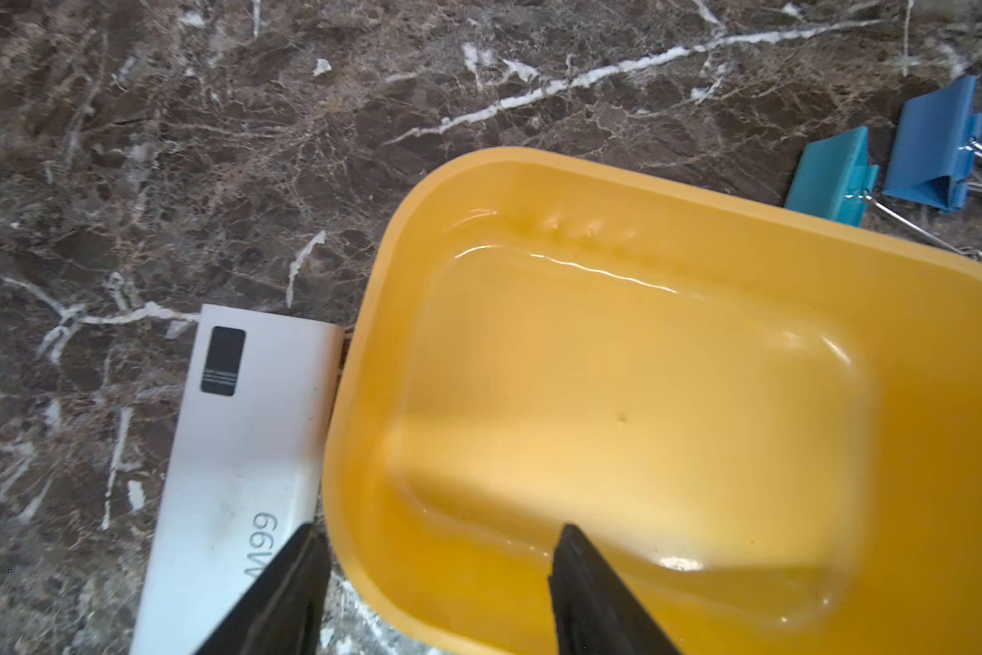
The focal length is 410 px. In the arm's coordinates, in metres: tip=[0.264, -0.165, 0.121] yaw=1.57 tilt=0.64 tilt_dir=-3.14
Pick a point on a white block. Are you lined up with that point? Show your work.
White block: at (243, 442)
Where the gripper would land, going straight down: (441, 462)
Offset right in the image ≈ -0.086 m
Offset up in the image ≈ 0.012 m
Image right, in the arm's axes = (cos(yaw), sin(yaw)) = (cos(1.57), sin(1.57)) = (0.001, 1.000)
Image up, in the arm's axes = (-sin(yaw), cos(yaw)) = (-1.000, 0.001)
Move = offset right × image right + offset up × image up = -0.086 × (0.001, 1.000) + 0.012 × (-1.000, 0.001) = (-0.012, -0.086) m
New position = tip + move = (0.264, -0.165) + (-0.012, -0.086) = (0.252, -0.251) m
Length of the move = √((-0.012)² + (-0.086)²) = 0.087 m
Lined up (within 0.02 m)? 0.087 ≥ 0.02, so no
